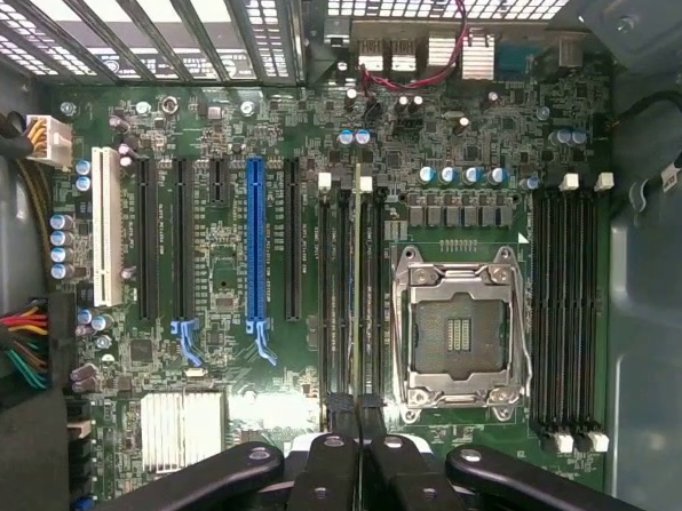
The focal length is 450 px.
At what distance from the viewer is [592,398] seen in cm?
26.3

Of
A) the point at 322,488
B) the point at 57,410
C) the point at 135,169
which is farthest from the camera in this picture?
the point at 135,169

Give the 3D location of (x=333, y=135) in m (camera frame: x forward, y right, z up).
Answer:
(0.259, -0.004, 0.068)

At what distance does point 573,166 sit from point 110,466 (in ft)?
1.055

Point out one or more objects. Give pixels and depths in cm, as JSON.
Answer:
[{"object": "processor socket", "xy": [459, 330], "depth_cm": 26.0}, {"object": "ram", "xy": [357, 297], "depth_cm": 25.1}]

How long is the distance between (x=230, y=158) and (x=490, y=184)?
0.150 m

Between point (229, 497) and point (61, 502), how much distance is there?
0.195m

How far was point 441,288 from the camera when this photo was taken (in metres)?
0.255

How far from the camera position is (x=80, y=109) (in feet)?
0.825

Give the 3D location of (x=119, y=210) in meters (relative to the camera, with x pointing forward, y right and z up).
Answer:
(0.251, -0.124, 0.025)

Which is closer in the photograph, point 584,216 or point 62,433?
point 62,433

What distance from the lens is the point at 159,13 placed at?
18.1 cm

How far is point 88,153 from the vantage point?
25.2cm

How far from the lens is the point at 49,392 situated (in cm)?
21.9

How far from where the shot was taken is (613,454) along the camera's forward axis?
26.2 cm

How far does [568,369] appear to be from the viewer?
26.2cm

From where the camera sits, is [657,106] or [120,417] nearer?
[657,106]

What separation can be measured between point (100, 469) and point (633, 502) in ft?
0.992
